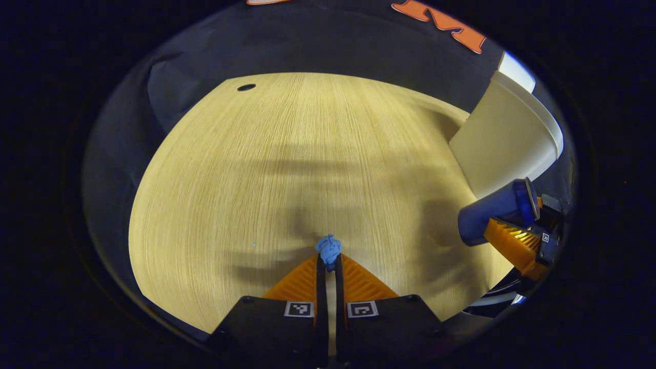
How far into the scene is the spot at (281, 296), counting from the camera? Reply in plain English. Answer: From the viewpoint of this photo, the spot at (281, 296) is 2.5 in away.
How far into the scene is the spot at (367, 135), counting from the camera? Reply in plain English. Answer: From the viewpoint of this photo, the spot at (367, 135) is 10.8 in away.
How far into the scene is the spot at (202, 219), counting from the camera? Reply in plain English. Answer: From the viewpoint of this photo, the spot at (202, 219) is 6.3 in away.
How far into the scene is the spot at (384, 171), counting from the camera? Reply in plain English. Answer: From the viewpoint of this photo, the spot at (384, 171) is 9.1 in away.
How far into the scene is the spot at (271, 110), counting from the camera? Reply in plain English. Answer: From the viewpoint of this photo, the spot at (271, 110) is 11.4 in away.
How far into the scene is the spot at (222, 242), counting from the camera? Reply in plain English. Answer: From the viewpoint of this photo, the spot at (222, 242) is 5.9 in away.
